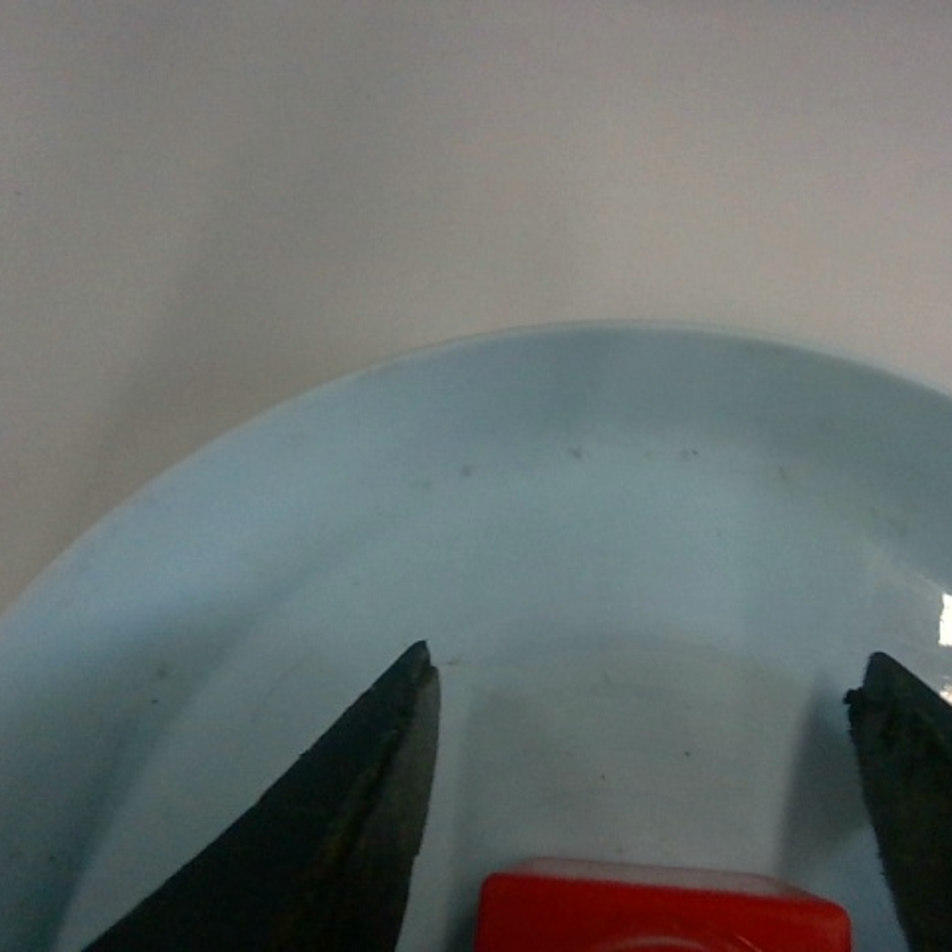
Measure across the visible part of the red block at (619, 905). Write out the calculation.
Physical span: about 4.2 cm
Edge pixels: (480, 905), (837, 905)
Apparent span = 837 - 480 = 357 px
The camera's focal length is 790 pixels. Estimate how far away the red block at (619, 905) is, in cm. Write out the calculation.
Depth = focal length * physical span / apparent span = 790 * 4.2 / 357 = 9.3 cm
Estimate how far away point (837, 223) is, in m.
0.143
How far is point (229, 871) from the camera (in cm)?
6.3
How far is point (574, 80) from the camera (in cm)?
16.1
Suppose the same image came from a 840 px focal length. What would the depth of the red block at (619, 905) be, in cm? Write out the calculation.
Depth = focal length * physical span / apparent span = 840 * 4.2 / 357 = 9.9 cm
